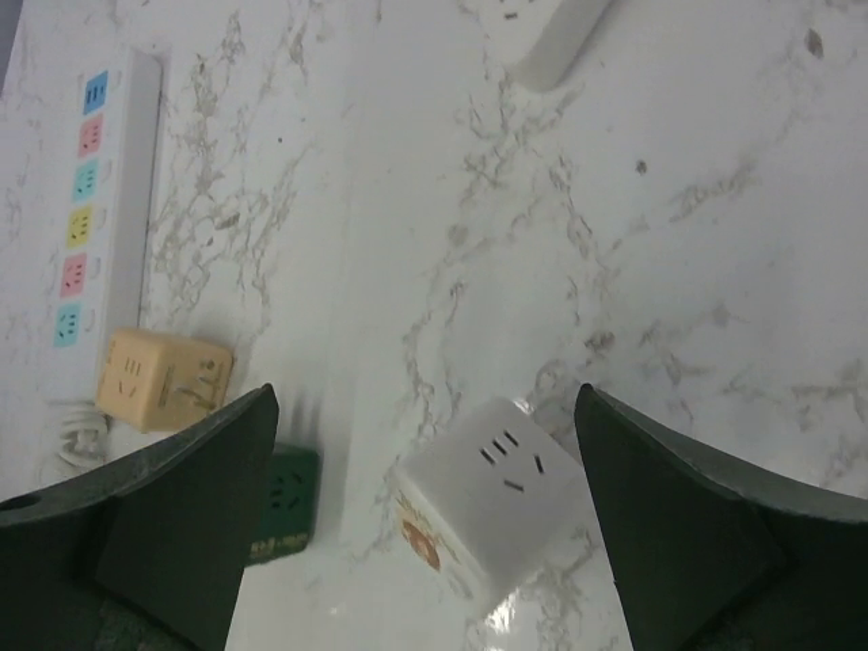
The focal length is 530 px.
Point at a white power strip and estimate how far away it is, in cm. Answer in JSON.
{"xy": [106, 209], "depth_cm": 42.0}
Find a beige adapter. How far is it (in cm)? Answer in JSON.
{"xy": [160, 380], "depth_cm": 31.5}
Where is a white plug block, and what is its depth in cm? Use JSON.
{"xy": [486, 495], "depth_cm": 19.0}
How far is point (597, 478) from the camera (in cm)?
13.0
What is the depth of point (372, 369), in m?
0.303
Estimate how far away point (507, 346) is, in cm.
26.4
